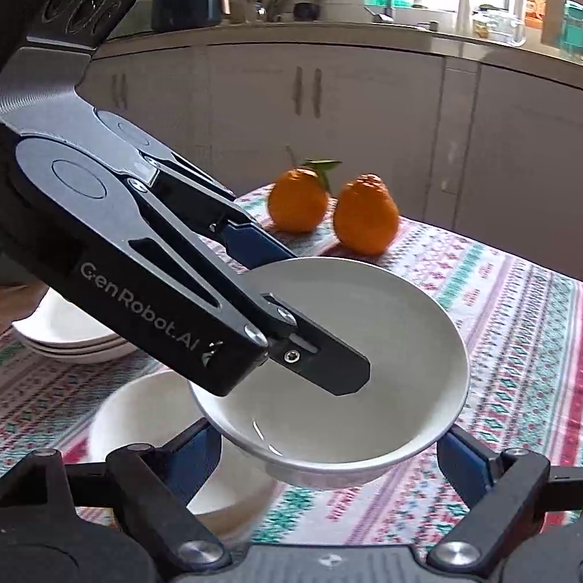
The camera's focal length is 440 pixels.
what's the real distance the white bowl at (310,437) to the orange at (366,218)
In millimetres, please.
Around 356 mm
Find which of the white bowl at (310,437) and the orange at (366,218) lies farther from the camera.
The orange
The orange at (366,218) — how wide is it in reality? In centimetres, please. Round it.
Around 8 cm
